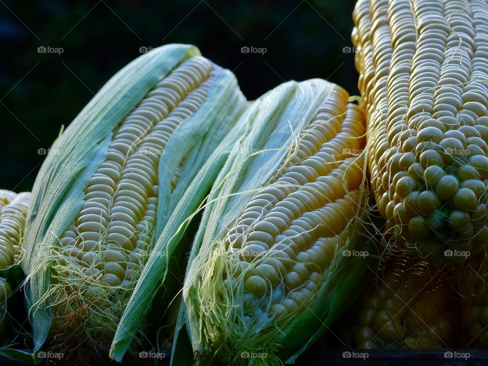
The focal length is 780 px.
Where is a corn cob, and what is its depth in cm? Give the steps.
Position in the image: (120, 189)
Opposite edges: (36, 347), (194, 47)
Span in the image = √((194 - 36)² + (347 - 47)²) = 339 px
Physical span ≈ 13.0 cm
Depth = focal length · physical span / span in the image = 780 · 13.0 / 339 = 29.9 cm
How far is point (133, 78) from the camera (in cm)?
33.9
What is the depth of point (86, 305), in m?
0.260
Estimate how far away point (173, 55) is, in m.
0.352
